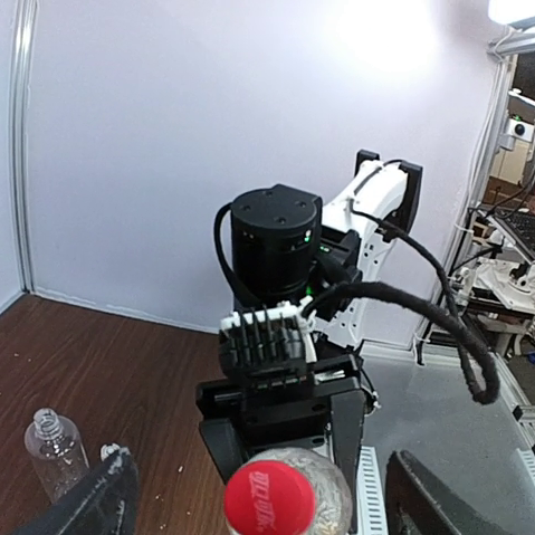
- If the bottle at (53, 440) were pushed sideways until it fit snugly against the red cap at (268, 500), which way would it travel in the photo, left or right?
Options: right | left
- right
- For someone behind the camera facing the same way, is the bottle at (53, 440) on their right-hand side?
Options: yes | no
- no
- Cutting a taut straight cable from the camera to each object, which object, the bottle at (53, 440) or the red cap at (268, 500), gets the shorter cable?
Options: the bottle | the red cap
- the red cap
